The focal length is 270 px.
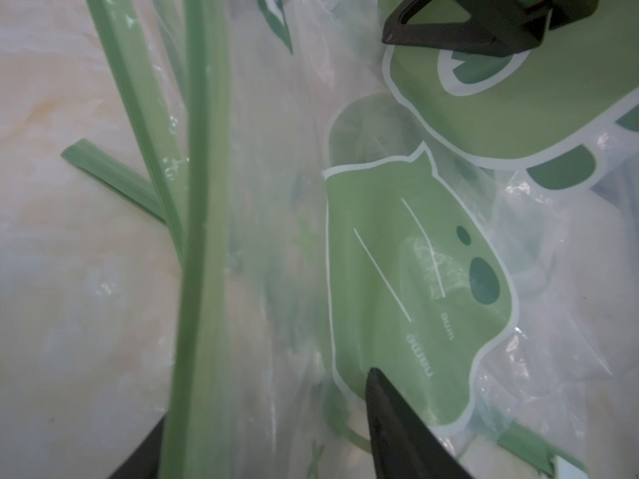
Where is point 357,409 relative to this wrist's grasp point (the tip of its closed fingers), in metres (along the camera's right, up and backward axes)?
(0.025, -0.016, -0.017)

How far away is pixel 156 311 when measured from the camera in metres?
0.097

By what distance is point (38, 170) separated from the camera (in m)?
0.102

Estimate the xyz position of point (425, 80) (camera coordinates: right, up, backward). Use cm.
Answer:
(6.3, 9.0, -16.7)

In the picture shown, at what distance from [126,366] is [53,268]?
0.045 meters

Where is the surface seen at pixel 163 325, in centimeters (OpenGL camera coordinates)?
(-5.9, -3.1, -9.7)

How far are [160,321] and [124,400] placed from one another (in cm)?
2.5

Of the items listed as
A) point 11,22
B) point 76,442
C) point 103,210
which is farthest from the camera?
point 11,22

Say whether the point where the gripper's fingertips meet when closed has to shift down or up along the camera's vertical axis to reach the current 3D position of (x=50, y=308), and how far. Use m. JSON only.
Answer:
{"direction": "up", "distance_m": 0.025}

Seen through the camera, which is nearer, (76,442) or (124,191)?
(76,442)

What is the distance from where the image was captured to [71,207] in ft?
0.331

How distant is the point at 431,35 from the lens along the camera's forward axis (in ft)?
0.523

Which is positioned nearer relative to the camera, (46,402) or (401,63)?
(46,402)

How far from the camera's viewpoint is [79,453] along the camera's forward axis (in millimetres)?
76

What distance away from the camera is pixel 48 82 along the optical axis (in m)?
0.120

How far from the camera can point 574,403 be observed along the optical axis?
156 mm

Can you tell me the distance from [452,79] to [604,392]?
0.179 metres

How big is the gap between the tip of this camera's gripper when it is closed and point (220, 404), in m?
0.030

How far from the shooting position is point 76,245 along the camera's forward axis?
97 millimetres

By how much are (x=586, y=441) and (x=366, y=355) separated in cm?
11.8

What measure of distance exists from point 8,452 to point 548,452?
21.0cm

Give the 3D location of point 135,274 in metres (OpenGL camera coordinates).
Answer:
(-0.073, -0.013, -0.100)

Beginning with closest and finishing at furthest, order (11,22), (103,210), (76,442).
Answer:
(76,442) → (103,210) → (11,22)

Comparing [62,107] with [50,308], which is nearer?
[50,308]

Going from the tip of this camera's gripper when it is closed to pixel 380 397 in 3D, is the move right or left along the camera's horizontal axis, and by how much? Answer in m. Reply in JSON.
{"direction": "right", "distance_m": 0.028}

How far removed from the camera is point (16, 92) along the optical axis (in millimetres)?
112

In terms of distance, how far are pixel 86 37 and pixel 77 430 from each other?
0.607 ft
